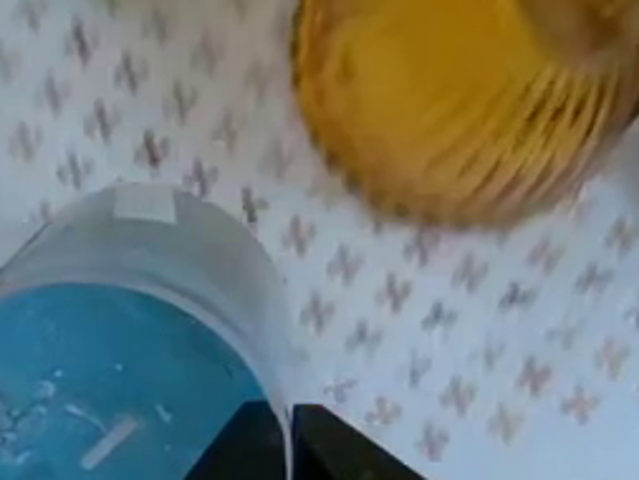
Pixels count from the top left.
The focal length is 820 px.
I need to know if the small white perforated metal stand at (455,385) is closer than 3 inches to the camera. Format: JSON
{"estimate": false}
Estimate the camera's range to the blue wax candle cup at (89,418). Answer in inches. Format: JSON
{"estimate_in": 4.1}
Pick the nearer of the spot at (508,261) and the spot at (390,476). Format: JSON
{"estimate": "spot at (390,476)"}
So how far away from us is the spot at (289,246) in this picture? Answer in inches. Format: JSON
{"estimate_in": 6.6}
How far into the scene is the spot at (503,440), counting from the camera? Answer in inches. Format: JSON
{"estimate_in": 6.8}
I'd like the distance from the camera to the spot at (44,155). Answer in inches. Format: JSON
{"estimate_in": 6.3}
For this image, determine the depth of the spot at (140,69). Answer in inches. Format: JSON
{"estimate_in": 6.4}
